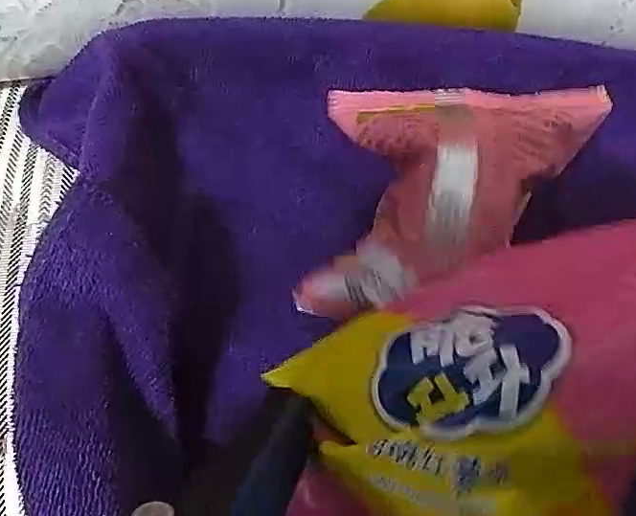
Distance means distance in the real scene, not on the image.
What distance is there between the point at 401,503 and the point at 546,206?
0.432 ft

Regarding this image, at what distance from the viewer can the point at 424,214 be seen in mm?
137

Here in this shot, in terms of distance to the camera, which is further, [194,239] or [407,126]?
[194,239]

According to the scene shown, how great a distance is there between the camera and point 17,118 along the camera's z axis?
0.197 meters

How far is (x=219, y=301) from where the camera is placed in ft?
0.550

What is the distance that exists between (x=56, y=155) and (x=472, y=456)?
0.159 meters

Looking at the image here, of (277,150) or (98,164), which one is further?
(277,150)

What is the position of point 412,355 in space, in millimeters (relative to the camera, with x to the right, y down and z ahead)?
(17, 18, 108)

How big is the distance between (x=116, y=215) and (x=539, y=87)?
5.99 inches

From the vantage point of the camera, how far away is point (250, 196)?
7.13 inches

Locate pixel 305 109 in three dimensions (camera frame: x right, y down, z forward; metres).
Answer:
(-0.005, -0.047, 0.186)

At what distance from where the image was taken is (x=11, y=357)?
162mm

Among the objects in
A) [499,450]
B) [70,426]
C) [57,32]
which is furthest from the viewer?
[57,32]

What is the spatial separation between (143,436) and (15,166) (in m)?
0.114

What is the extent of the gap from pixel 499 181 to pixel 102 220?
96 mm

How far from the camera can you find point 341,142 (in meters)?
0.189

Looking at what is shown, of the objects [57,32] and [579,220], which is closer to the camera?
[57,32]

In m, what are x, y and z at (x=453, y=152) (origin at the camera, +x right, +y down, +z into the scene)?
(0.031, -0.025, 0.135)

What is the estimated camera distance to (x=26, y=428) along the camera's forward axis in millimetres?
115

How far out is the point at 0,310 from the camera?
0.550 ft

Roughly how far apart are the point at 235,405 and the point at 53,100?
11.8 cm

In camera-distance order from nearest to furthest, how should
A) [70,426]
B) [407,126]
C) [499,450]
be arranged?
[499,450]
[70,426]
[407,126]

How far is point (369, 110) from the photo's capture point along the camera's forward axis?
5.92 inches
